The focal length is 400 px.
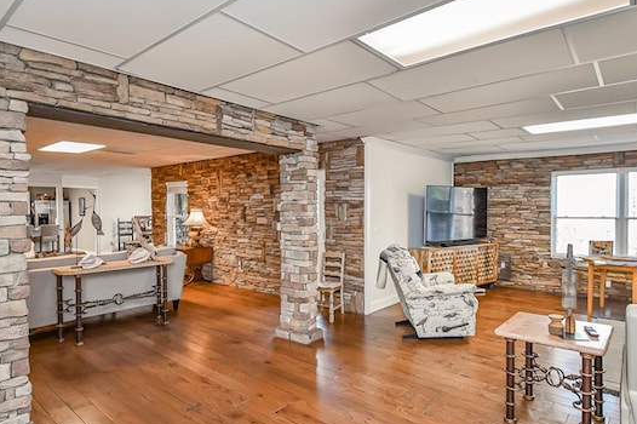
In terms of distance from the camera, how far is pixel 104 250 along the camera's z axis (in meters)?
11.0

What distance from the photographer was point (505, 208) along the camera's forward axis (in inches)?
272

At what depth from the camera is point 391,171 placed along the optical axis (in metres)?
5.76

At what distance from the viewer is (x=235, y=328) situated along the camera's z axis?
4.74 m

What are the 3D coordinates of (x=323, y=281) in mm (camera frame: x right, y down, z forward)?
(88, 975, 5499)

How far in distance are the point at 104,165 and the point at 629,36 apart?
27.8ft

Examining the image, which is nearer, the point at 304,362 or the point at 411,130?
the point at 304,362

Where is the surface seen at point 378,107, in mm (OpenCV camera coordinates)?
(559, -960, 3638)

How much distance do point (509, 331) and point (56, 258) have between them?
480 centimetres

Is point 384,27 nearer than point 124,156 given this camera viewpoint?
Yes

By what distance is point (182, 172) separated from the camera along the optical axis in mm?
8270

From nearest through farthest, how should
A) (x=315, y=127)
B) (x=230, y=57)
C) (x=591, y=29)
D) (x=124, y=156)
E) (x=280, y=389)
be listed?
(x=591, y=29) < (x=230, y=57) < (x=280, y=389) < (x=315, y=127) < (x=124, y=156)

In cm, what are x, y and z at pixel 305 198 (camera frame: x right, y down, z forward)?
(-13, -15, 429)

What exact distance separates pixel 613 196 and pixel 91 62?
685 cm

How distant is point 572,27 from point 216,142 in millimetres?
2881

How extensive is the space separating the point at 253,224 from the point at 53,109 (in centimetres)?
449

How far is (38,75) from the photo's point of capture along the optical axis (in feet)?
8.15

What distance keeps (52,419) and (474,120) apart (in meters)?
4.43

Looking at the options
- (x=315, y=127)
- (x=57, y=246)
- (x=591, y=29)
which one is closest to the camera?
(x=591, y=29)

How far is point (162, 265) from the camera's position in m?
5.29

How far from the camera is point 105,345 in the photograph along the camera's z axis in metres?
4.25

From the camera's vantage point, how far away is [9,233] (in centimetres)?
234
